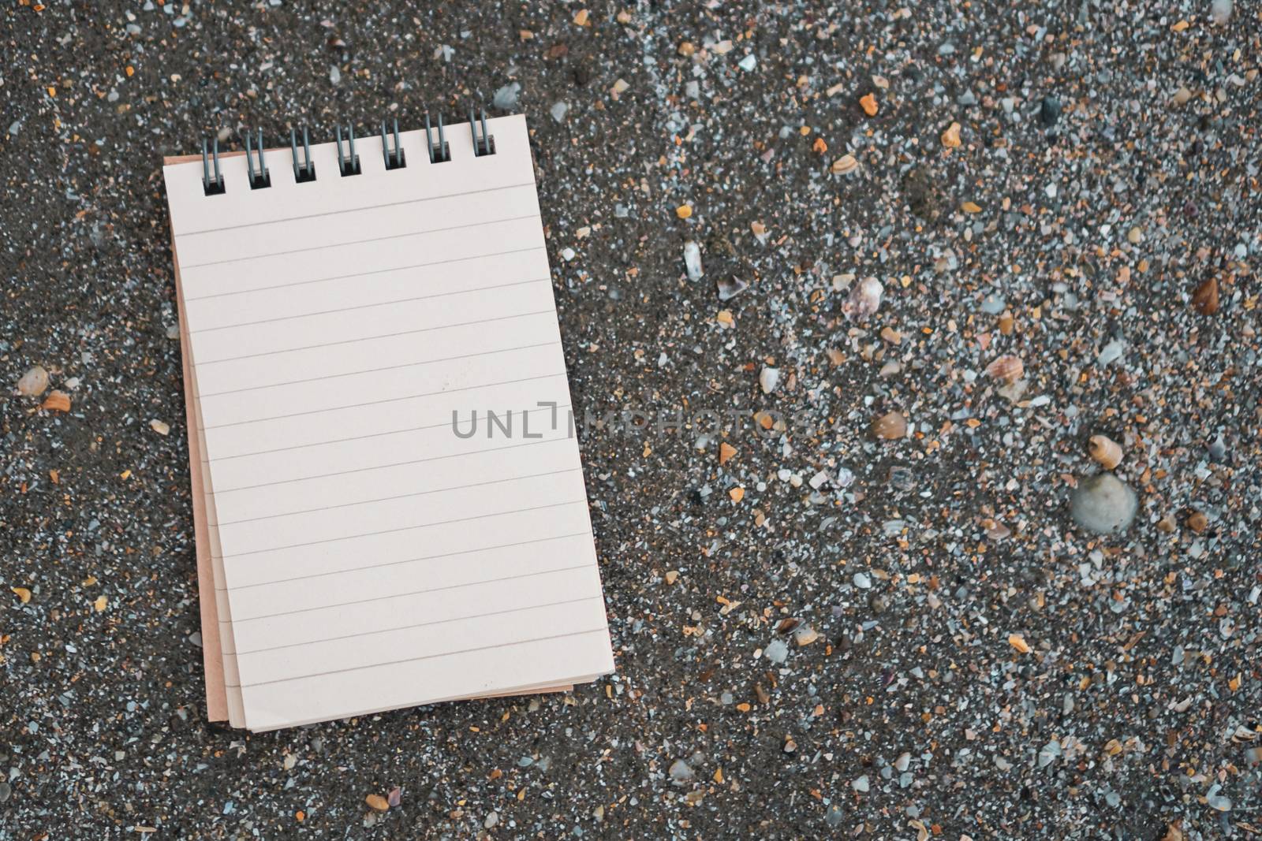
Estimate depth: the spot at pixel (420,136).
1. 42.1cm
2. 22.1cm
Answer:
2. 22.1cm
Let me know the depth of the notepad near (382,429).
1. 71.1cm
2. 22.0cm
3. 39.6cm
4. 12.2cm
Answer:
2. 22.0cm
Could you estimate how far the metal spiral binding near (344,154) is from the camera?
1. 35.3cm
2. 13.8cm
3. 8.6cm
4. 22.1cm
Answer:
4. 22.1cm
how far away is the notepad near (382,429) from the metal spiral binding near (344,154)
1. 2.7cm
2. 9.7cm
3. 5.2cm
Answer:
3. 5.2cm
